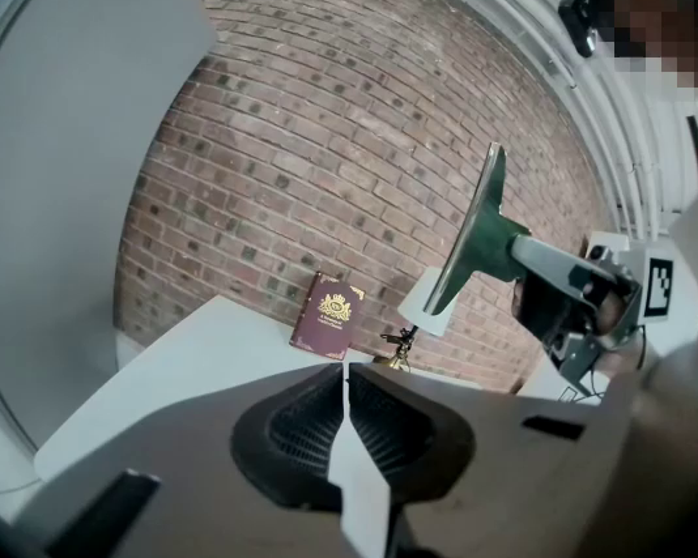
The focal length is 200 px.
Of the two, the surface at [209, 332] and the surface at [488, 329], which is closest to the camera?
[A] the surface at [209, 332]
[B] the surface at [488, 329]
[A] the surface at [209, 332]
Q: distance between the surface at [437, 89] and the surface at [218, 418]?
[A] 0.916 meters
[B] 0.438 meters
[A] 0.916 meters
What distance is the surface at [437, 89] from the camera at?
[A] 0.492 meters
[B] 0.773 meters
[A] 0.492 meters
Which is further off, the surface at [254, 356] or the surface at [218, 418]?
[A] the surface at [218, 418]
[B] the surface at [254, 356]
[B] the surface at [254, 356]
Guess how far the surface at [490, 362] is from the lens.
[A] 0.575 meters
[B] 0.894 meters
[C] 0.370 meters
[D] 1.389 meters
[B] 0.894 meters
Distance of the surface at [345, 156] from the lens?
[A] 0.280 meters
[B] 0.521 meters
[B] 0.521 meters
